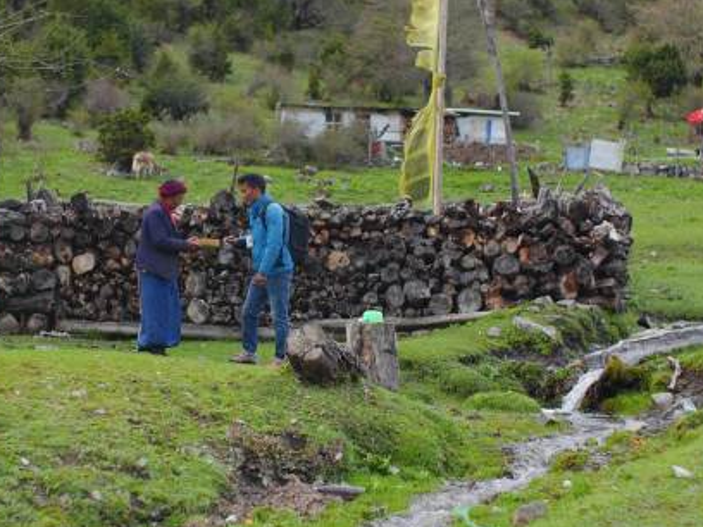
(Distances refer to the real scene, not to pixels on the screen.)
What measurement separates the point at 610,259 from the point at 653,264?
5499 millimetres

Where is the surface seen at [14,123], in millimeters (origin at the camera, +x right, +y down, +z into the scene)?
(-10621, -4429, 38233)

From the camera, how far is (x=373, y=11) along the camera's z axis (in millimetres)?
66477

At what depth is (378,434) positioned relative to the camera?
30.3 ft

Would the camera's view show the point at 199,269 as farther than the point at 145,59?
No

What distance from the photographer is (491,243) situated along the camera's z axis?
18.0 m

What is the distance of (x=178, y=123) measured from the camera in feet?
140

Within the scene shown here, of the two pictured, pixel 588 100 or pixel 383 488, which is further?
pixel 588 100

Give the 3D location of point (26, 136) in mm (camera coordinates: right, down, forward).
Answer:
(-10041, -3916, 37494)

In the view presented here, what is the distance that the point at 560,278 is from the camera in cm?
1790

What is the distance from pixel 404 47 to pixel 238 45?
47.8ft

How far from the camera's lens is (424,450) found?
30.4 feet

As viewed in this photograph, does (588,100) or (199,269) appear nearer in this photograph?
(199,269)

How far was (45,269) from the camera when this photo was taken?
17.1 meters

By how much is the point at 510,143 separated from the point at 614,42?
195 ft

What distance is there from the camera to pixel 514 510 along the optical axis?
7600 mm

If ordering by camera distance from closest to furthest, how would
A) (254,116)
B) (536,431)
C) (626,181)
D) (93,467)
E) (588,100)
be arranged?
1. (93,467)
2. (536,431)
3. (626,181)
4. (254,116)
5. (588,100)

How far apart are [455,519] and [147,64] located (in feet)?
174

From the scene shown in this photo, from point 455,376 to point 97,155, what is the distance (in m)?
23.3

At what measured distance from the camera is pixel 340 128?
42.9 m

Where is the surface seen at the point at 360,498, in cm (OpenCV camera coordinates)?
(6, 157, 813)

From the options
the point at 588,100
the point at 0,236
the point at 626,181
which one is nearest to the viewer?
the point at 0,236

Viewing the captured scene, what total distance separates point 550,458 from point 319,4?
2843 inches
